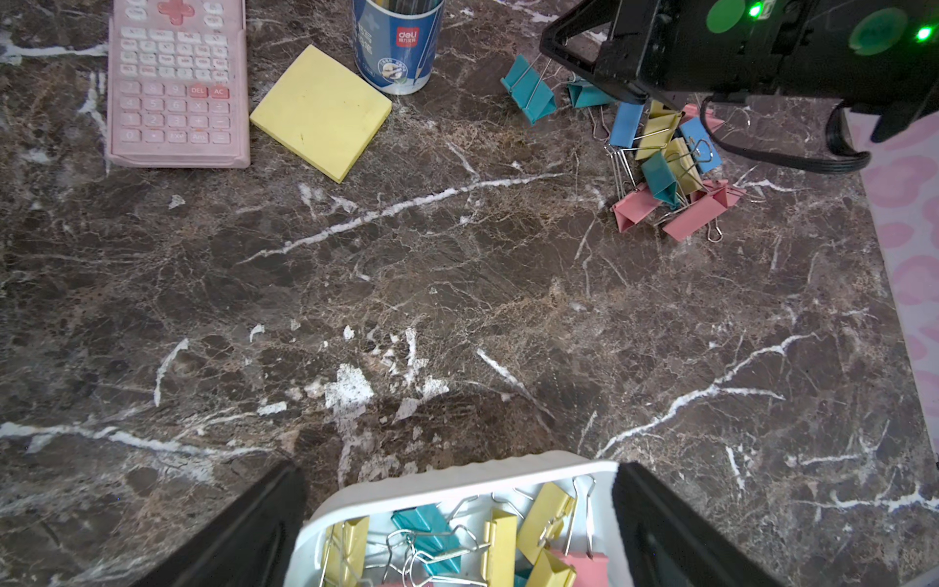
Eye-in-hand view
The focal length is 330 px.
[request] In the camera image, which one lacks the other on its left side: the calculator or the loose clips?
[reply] The calculator
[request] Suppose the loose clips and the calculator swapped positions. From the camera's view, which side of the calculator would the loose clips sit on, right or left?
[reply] Left
